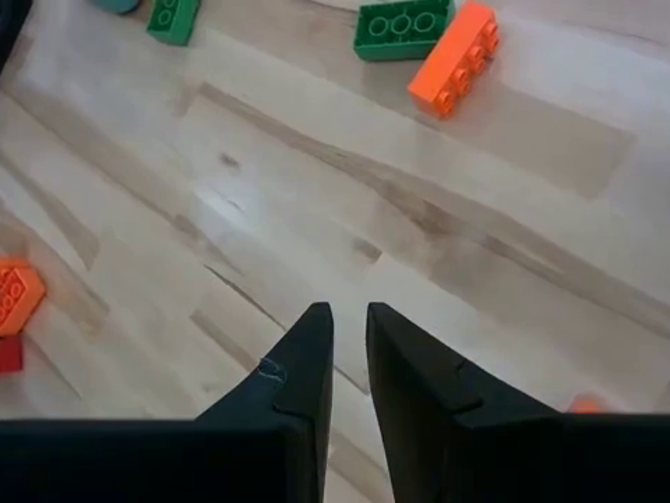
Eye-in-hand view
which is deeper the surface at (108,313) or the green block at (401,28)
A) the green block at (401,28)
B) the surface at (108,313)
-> B
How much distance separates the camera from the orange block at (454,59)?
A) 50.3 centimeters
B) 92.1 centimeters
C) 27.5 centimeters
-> C
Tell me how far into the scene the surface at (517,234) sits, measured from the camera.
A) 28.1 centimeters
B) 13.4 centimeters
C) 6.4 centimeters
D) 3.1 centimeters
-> A
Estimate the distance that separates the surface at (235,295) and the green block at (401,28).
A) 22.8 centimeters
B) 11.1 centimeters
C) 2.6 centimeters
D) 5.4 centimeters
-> A
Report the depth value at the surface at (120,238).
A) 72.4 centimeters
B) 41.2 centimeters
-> B
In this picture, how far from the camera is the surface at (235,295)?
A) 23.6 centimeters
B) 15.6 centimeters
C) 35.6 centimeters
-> C
